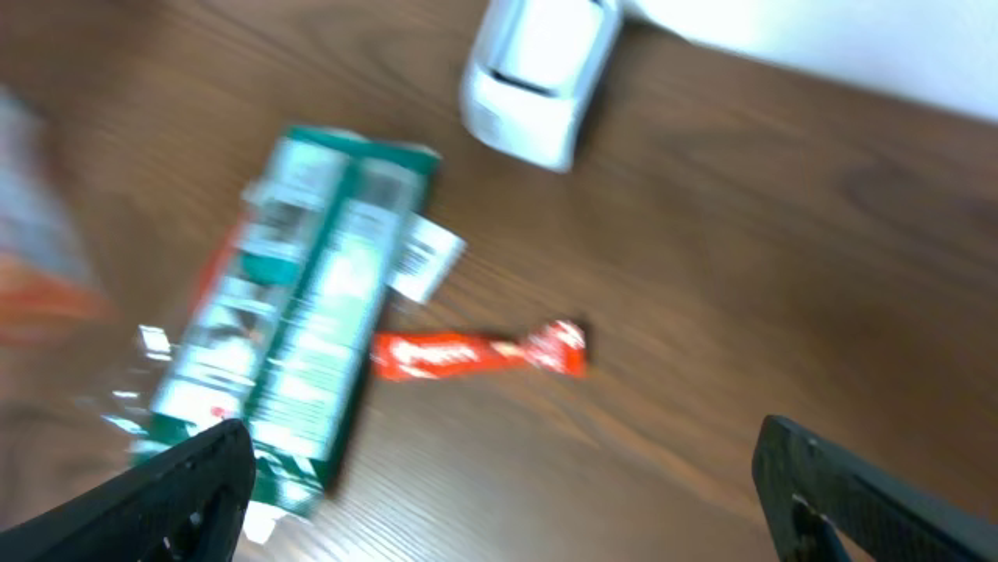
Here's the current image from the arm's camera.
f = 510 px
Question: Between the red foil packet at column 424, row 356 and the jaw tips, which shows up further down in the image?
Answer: The jaw tips.

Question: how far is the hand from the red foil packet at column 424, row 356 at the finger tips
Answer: 293 millimetres.

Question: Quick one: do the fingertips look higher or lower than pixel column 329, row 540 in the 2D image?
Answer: Higher.

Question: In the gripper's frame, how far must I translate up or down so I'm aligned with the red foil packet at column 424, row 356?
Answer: 141 millimetres down.

